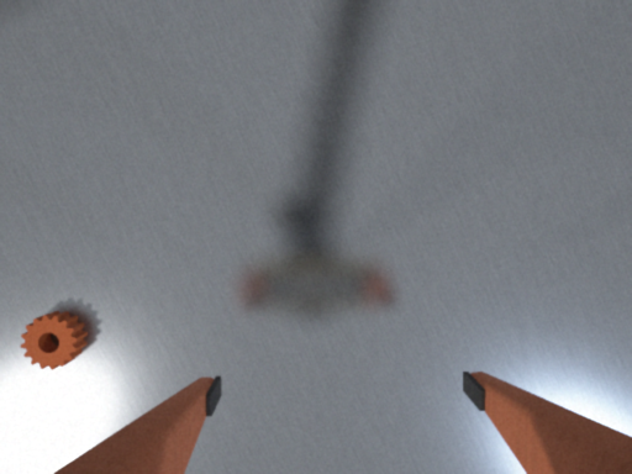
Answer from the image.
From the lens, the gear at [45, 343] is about 21.6 centimeters away.
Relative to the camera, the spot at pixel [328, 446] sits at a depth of 22.8 centimeters.
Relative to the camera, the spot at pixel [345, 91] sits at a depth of 22.1 centimeters.
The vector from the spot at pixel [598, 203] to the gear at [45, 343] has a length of 27.3 centimeters.
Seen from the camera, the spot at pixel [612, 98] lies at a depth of 22.6 centimeters.
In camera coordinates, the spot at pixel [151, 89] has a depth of 21.8 centimeters.
